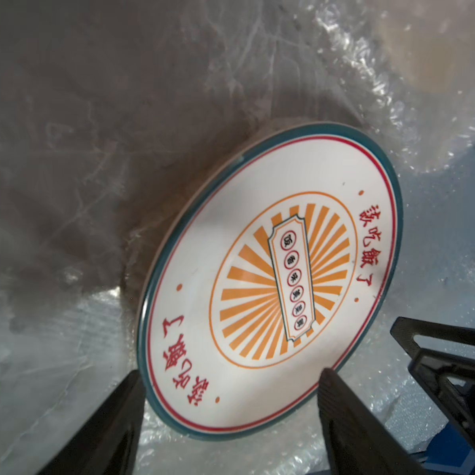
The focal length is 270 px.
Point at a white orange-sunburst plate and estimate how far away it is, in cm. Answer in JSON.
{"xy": [269, 278], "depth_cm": 15.2}
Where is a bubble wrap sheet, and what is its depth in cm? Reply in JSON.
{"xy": [53, 119], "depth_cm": 8.8}
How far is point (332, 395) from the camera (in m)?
0.088
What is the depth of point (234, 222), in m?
0.125
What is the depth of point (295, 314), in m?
0.174
